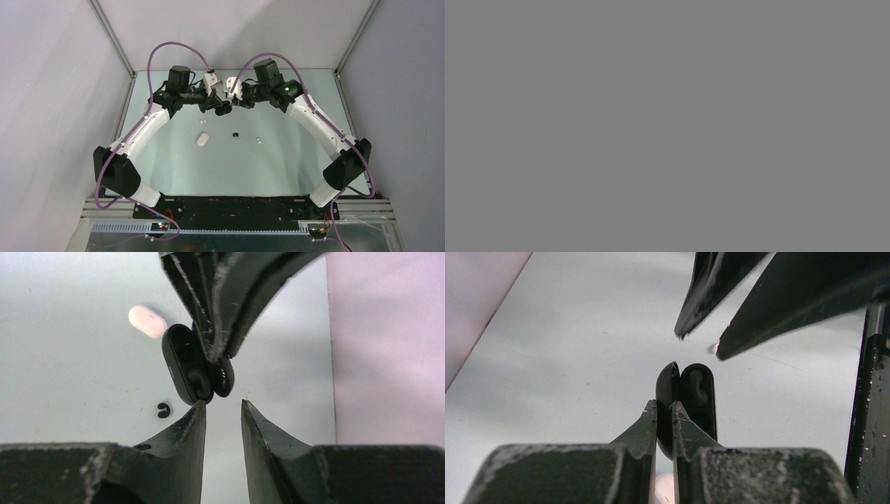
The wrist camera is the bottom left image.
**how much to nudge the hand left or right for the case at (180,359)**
Roughly 3.2 centimeters left.

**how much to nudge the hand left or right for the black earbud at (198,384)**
Roughly 1.9 centimeters left.

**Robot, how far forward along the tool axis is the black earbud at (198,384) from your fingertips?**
Around 2.5 centimeters to go.

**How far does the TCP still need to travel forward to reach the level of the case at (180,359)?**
Looks like 3.7 centimeters.

